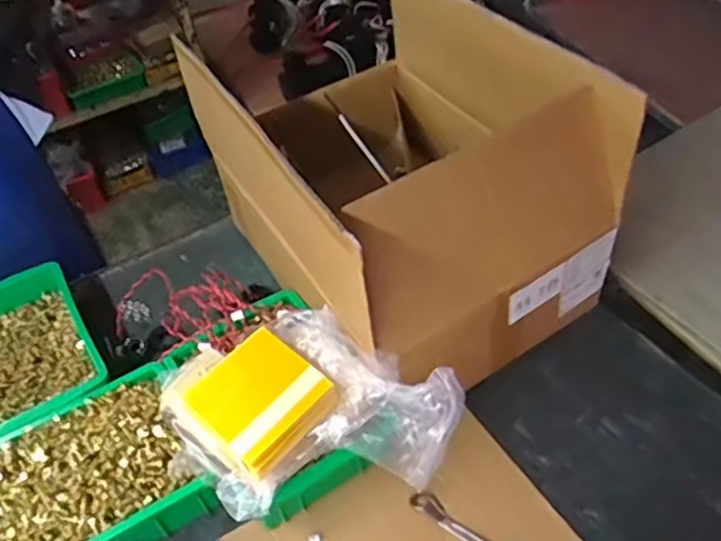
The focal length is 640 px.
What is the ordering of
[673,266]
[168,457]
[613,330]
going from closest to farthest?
[168,457]
[613,330]
[673,266]

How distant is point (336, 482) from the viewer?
0.697 m

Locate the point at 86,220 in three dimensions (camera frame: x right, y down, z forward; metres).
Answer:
(-0.964, -0.175, 2.259)

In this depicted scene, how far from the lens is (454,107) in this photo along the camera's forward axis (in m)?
0.921

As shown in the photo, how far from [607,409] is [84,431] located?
58.6cm

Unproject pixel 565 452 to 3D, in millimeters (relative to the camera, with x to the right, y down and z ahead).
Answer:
(226, 202, 707)

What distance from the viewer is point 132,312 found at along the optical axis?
916 mm

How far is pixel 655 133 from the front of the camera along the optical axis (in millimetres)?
2486

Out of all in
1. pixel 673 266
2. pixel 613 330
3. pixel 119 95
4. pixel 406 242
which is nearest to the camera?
pixel 406 242

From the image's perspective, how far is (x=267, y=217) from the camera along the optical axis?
784 millimetres

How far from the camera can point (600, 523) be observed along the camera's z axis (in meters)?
0.658

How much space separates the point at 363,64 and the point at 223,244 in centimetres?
175.6

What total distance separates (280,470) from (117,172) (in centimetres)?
204.9

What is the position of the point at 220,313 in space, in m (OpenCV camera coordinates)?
(-0.170, 0.053, 0.780)

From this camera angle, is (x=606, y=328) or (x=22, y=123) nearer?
(x=606, y=328)

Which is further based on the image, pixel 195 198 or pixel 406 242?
pixel 195 198

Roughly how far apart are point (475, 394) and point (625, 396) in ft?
0.569

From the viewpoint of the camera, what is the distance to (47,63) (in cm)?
208.8

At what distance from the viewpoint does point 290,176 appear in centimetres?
59.8

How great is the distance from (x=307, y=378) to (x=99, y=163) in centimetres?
196.2

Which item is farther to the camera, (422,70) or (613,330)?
(422,70)

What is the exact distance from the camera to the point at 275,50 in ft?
8.905

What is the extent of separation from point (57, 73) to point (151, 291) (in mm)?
1505
